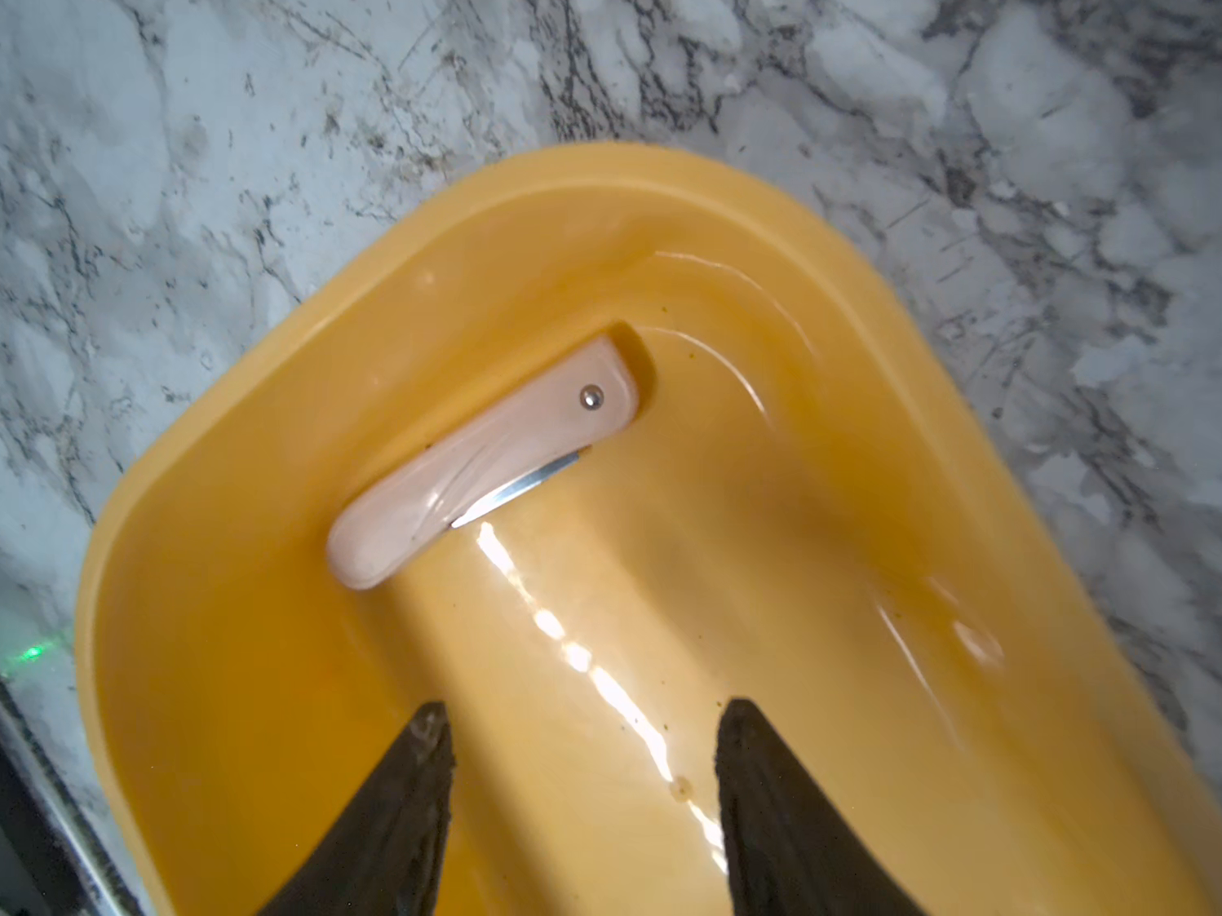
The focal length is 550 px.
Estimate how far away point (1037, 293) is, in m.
0.115
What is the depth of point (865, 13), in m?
0.119
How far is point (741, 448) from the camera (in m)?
0.131
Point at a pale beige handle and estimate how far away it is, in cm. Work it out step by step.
Pixel: (542, 424)
Endpoints: (329, 561), (628, 371)
Apparent size = sqrt((628 - 329)^2 + (561 - 371)^2) = 354 px
Physical size ≈ 9.8 cm
Distance = focal length * physical size / apparent size = 550 * 9.8 / 354 = 15.2 cm
